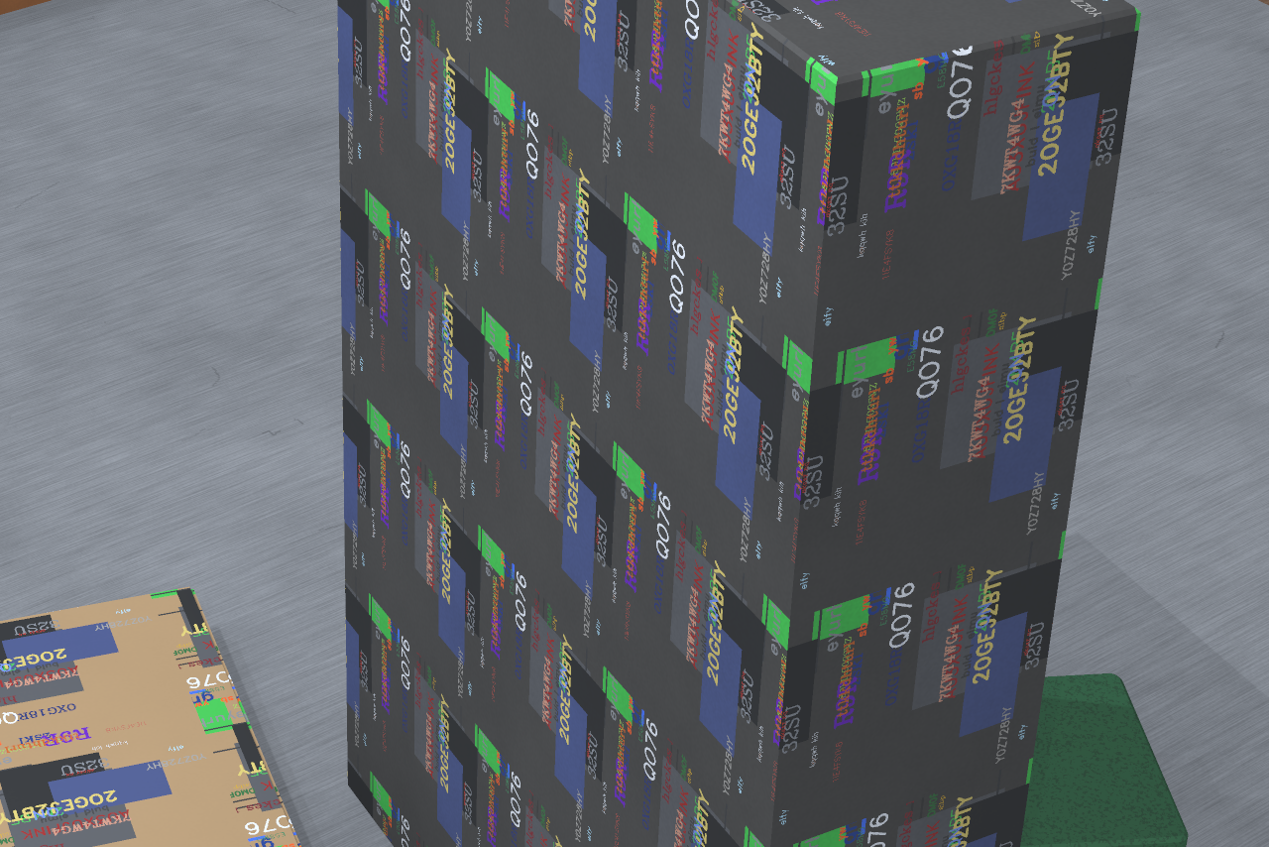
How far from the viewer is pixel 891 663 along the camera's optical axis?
57.3 centimetres

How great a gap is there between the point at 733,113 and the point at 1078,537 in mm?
391

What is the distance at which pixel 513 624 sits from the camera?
665 millimetres

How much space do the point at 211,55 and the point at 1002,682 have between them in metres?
0.600

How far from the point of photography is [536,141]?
595 mm

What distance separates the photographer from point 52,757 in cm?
76.5

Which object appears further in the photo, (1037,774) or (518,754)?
(1037,774)

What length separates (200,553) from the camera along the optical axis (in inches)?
34.09

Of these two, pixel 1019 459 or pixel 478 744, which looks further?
pixel 478 744

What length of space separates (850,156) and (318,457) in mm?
428

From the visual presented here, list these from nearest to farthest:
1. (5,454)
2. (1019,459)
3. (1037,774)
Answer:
(1019,459)
(1037,774)
(5,454)

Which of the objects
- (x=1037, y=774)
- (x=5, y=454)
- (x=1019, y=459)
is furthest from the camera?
(x=5, y=454)

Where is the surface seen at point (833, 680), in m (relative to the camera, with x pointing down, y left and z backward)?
(0.047, -0.036, -0.567)

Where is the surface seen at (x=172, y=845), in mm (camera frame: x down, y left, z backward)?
(101, 110, -739)

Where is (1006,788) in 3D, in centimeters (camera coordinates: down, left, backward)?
(7.2, -7.3, -61.0)

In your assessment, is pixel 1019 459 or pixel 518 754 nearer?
pixel 1019 459

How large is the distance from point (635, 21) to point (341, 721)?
0.309 metres

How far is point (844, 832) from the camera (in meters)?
0.591

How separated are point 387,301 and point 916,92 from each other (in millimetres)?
206

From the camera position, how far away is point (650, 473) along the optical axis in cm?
58.7

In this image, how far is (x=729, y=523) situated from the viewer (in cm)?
56.4

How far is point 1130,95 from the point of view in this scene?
1.122m

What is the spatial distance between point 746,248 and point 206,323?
0.460 meters
